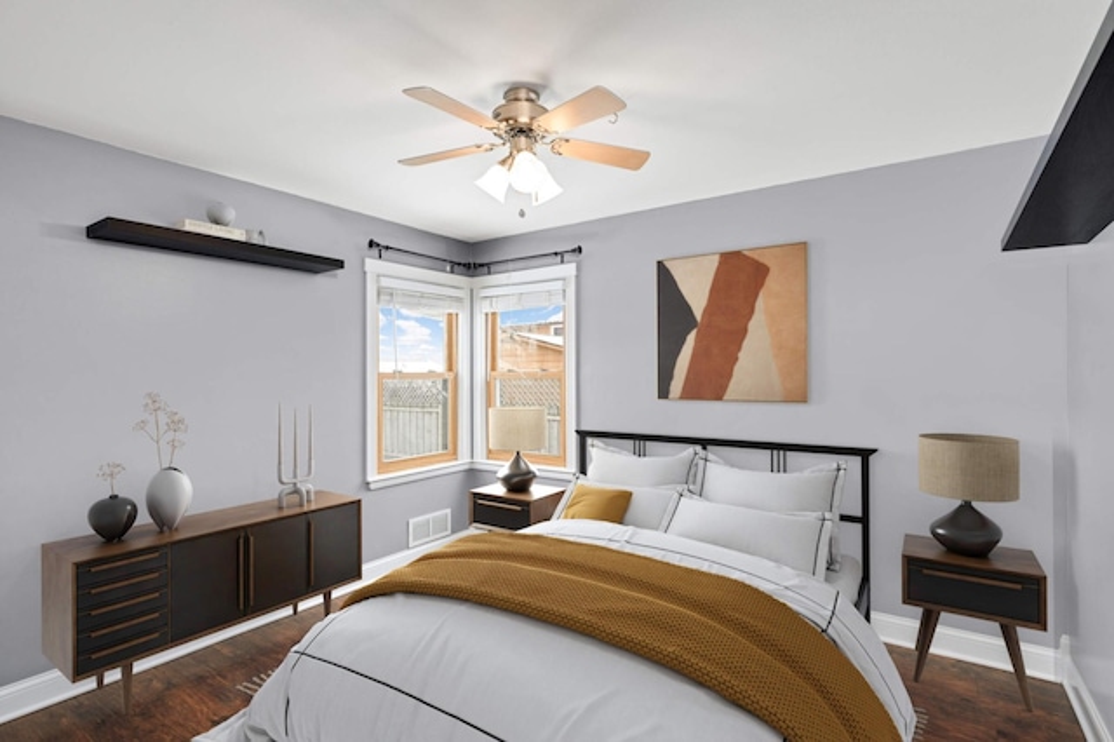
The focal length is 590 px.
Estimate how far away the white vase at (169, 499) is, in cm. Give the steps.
Endpoints: (168, 466), (168, 531)
Real size ≈ 32.2 cm
Size in the image = 531 − 466 = 65 px
Depth = focal length × real size / size in the image = 590 × 32.2 / 65 = 292.3 cm
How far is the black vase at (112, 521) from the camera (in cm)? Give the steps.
Endpoints: (130, 498), (95, 534)
Real size ≈ 23.0 cm
Size in the image = √((130 − 95)² + (534 − 498)²) = 50 px
Depth = focal length × real size / size in the image = 590 × 23.0 / 50 = 271.4 cm
